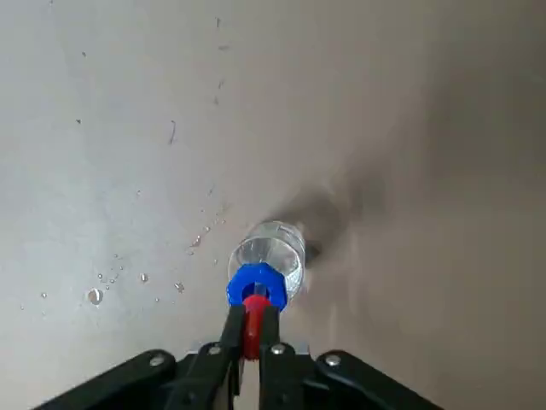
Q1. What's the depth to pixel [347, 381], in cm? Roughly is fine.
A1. Pixel [347, 381] sits about 9 cm away.

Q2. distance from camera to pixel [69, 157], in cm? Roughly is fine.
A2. Looks like 30 cm.

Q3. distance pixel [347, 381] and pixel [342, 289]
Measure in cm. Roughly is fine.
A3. It comes to 21 cm.

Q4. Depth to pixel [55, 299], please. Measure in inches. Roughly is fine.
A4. About 13 in.

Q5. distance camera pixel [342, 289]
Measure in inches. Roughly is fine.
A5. It's roughly 12 in from the lens.

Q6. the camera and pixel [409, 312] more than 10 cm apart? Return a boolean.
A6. True

